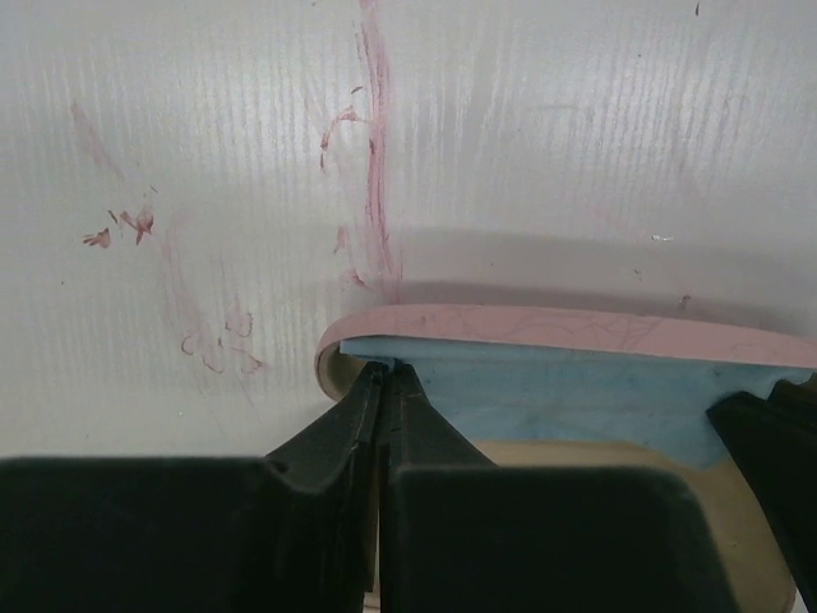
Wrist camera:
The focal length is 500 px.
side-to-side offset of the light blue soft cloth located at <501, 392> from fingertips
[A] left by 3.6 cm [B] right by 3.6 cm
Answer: B
